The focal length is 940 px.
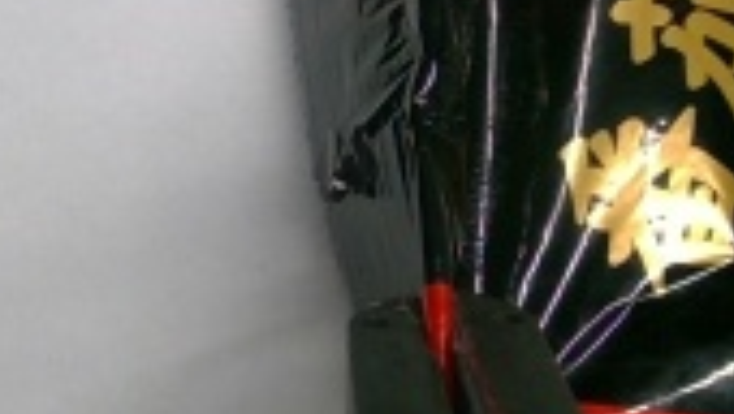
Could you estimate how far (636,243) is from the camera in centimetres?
11.4

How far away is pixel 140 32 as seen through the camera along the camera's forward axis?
0.518 feet

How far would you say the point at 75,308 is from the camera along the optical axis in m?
0.136

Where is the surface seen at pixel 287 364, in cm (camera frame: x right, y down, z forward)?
(-1.2, 2.3, 13.6)

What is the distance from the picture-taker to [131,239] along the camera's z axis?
0.142 meters

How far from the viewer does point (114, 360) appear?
13.3 cm

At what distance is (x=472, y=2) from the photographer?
4.64 inches

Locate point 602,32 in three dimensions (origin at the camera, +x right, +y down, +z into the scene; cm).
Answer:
(3.1, -2.3, 12.8)

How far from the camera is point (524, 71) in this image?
0.389ft

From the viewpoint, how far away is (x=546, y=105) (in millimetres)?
119

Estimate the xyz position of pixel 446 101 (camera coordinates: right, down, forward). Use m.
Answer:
(0.009, -0.012, 0.108)

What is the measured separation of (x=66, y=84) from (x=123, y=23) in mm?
14

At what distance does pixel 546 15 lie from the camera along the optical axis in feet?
0.407

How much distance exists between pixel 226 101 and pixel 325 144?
2.0cm

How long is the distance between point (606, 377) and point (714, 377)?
1.3cm

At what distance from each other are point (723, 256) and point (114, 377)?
84 millimetres

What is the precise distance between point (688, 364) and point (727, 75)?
0.044 meters
